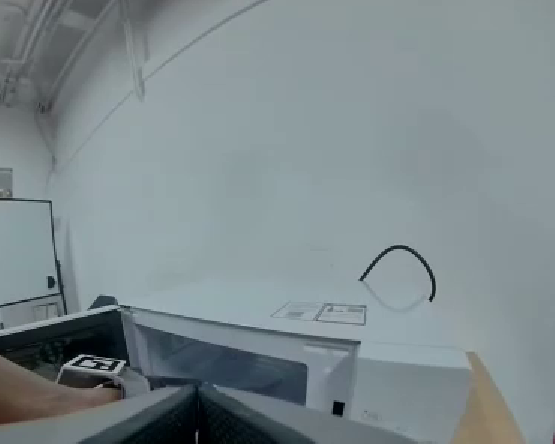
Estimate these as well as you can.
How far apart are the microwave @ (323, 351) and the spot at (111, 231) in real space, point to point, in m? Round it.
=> Best guess: 1.43 metres.
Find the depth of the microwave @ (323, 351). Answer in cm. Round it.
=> The microwave @ (323, 351) sits about 17 centimetres away.
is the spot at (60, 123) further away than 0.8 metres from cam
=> yes
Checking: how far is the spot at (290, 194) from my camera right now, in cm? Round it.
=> Roughly 77 centimetres from the viewpoint.
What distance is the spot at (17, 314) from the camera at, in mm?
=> Close to 1033 millimetres.
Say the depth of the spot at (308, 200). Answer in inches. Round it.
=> About 29 inches.
